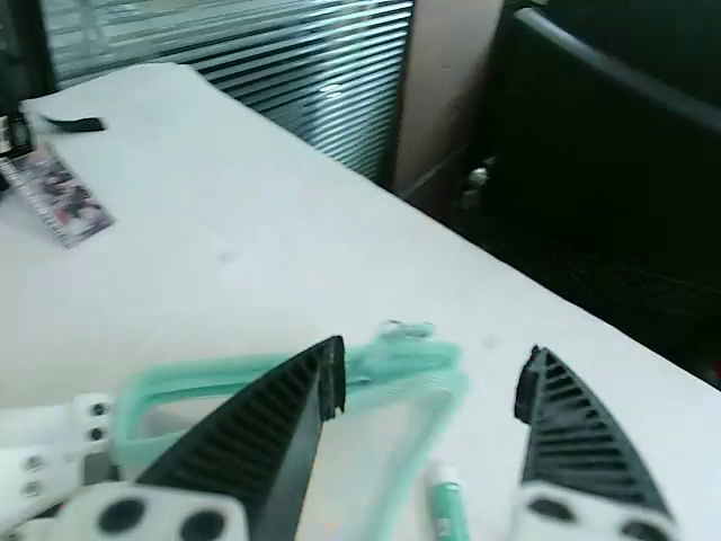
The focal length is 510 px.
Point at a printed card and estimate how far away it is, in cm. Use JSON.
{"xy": [62, 197], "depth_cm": 45.6}
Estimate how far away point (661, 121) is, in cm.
51.0
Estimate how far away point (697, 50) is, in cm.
53.9
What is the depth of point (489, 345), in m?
0.44
